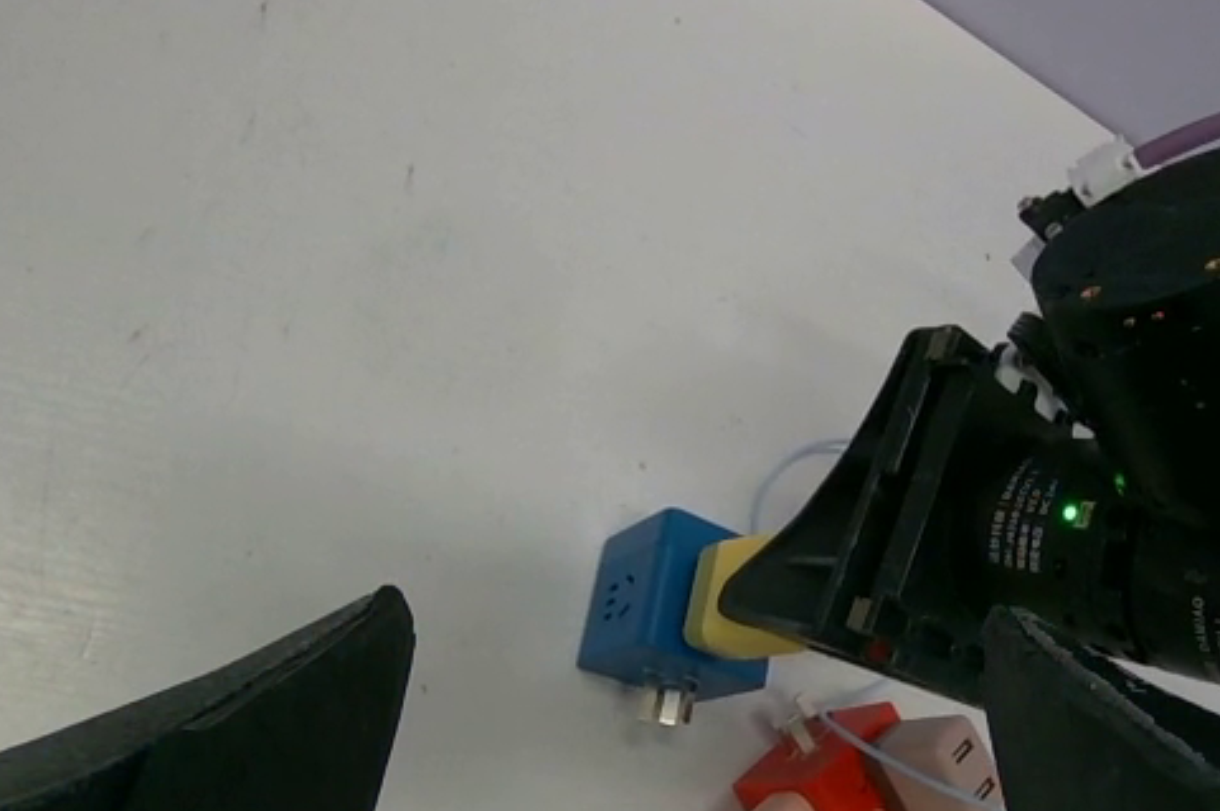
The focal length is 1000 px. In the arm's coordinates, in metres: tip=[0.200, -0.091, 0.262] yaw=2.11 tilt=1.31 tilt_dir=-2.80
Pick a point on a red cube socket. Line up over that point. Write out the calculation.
Red cube socket: pixel (830, 776)
Going straight down, the gripper lands at: (289, 760)
Error right in the image ~ 0.193 m
Error up in the image ~ 0.003 m
Image right, in the arm's axes = (cos(yaw), sin(yaw)) = (cos(2.11), sin(2.11)) = (-0.513, 0.858)
Image up, in the arm's axes = (-sin(yaw), cos(yaw)) = (-0.858, -0.513)
Move = error right * image right + error up * image up = 0.193 * (-0.513, 0.858) + 0.003 * (-0.858, -0.513) = (-0.102, 0.164) m
Goal = tip + move = (0.200, -0.091) + (-0.102, 0.164) = (0.098, 0.073) m
Length of the move = sqrt((-0.102)**2 + 0.164**2) = 0.193 m
Lined up before moving (within 0.02 m)? 0.193 >= 0.02, so no
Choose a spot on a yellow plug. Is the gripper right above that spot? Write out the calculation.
Yellow plug: pixel (713, 632)
Going straight down, the gripper lands at: (289, 760)
Error right in the image ~ 0.118 m
Error up in the image ~ 0.047 m
Image right, in the arm's axes = (cos(yaw), sin(yaw)) = (cos(2.11), sin(2.11)) = (-0.513, 0.858)
Image up, in the arm's axes = (-sin(yaw), cos(yaw)) = (-0.858, -0.513)
Move = error right * image right + error up * image up = 0.118 * (-0.513, 0.858) + 0.047 * (-0.858, -0.513) = (-0.101, 0.077) m
Goal = tip + move = (0.200, -0.091) + (-0.101, 0.077) = (0.099, -0.014) m
Length of the move = sqrt((-0.101)**2 + 0.077**2) = 0.127 m
Lined up (within 0.02 m)? 0.127 >= 0.02, so no
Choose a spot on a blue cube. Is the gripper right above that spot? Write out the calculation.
Blue cube: pixel (632, 644)
Going straight down, the gripper lands at: (289, 760)
Error right in the image ~ 0.105 m
Error up in the image ~ 0.047 m
Image right, in the arm's axes = (cos(yaw), sin(yaw)) = (cos(2.11), sin(2.11)) = (-0.513, 0.858)
Image up, in the arm's axes = (-sin(yaw), cos(yaw)) = (-0.858, -0.513)
Move = error right * image right + error up * image up = 0.105 * (-0.513, 0.858) + 0.047 * (-0.858, -0.513) = (-0.094, 0.066) m
Goal = tip + move = (0.200, -0.091) + (-0.094, 0.066) = (0.106, -0.025) m
Length of the move = sqrt((-0.094)**2 + 0.066**2) = 0.115 m
Lined up (within 0.02 m)? 0.115 >= 0.02, so no
